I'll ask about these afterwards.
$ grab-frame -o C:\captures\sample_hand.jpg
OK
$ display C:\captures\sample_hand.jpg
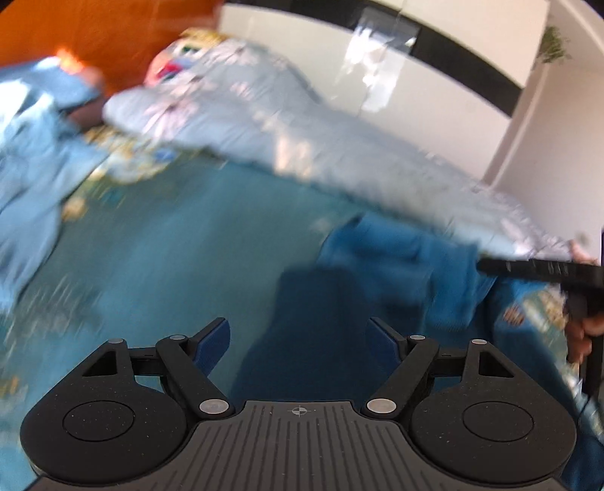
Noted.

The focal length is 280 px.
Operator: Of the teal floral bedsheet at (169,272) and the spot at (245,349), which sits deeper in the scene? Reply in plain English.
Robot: The teal floral bedsheet at (169,272) sits farther back.
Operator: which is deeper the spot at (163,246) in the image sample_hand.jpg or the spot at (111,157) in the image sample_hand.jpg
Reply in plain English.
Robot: Looks like the spot at (111,157) in the image sample_hand.jpg.
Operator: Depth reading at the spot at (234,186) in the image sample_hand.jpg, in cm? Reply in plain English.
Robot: 43.4 cm from the camera.
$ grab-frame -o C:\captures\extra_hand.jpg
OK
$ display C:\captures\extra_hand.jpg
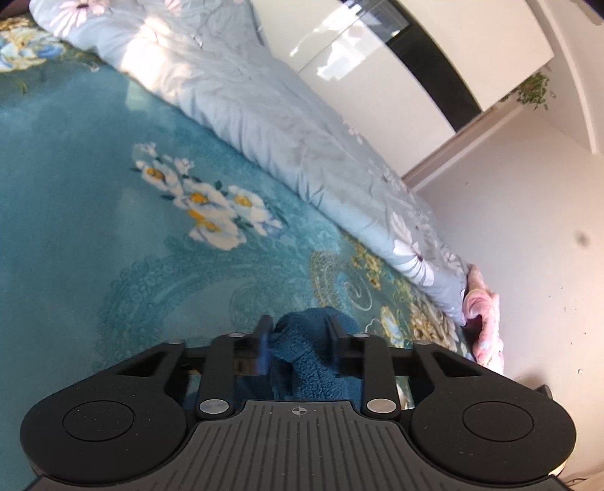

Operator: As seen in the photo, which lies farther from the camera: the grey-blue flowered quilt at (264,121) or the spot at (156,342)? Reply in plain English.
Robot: The grey-blue flowered quilt at (264,121) is farther.
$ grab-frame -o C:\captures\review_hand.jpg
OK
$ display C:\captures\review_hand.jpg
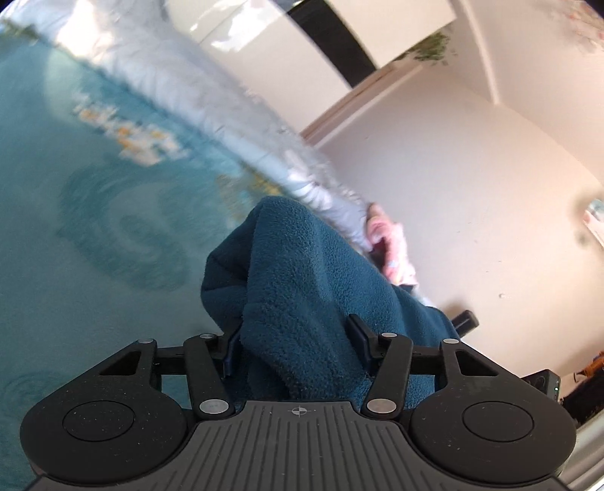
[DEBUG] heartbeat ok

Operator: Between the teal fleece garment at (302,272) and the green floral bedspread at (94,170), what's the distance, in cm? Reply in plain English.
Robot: Just about 27.6 cm.
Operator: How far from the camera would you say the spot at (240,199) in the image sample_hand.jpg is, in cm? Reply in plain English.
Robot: The spot at (240,199) in the image sample_hand.jpg sits about 41.0 cm away.
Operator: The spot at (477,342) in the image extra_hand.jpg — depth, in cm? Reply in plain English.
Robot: Approximately 77.9 cm.
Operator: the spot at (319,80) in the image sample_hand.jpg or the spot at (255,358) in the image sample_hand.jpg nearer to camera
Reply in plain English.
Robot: The spot at (255,358) in the image sample_hand.jpg is closer.
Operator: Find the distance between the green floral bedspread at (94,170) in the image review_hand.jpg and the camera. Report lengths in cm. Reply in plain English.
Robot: Roughly 24.2 cm.
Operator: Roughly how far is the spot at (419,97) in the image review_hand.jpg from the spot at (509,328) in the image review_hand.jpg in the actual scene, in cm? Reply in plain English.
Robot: Approximately 277.9 cm.
